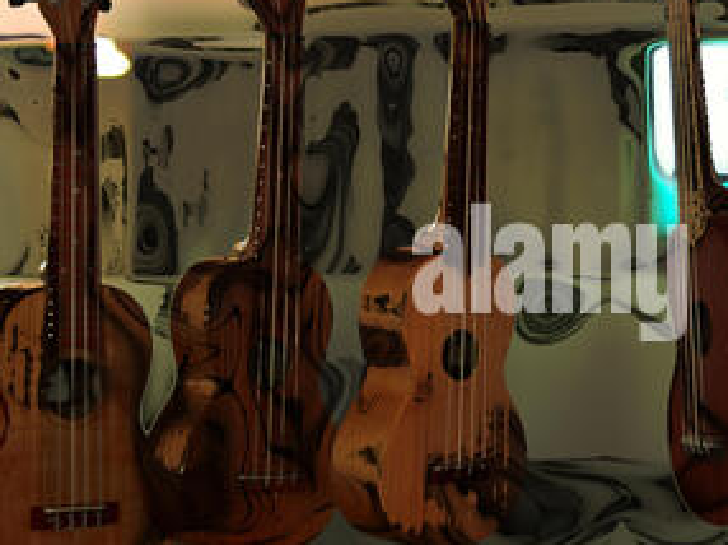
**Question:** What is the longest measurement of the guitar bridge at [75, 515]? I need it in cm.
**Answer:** 7.1 centimetres

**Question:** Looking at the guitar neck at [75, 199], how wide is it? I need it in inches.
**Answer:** 1.5 inches

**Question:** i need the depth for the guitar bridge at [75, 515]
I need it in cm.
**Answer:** 126.3 centimetres

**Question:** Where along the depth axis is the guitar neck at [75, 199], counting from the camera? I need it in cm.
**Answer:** 126.6 centimetres

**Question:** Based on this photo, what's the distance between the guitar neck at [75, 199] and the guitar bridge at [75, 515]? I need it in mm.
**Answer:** 258 millimetres

